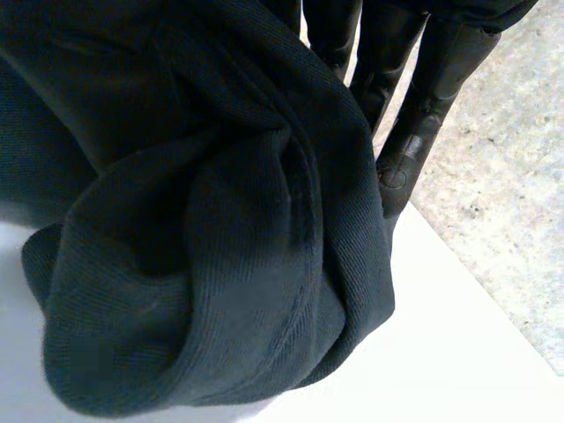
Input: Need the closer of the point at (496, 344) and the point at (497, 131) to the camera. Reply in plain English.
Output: It's the point at (496, 344).
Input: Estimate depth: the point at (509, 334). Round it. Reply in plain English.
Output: The camera is 0.49 m from the point at (509, 334).
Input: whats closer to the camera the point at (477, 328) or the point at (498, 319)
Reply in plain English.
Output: The point at (477, 328), I think.
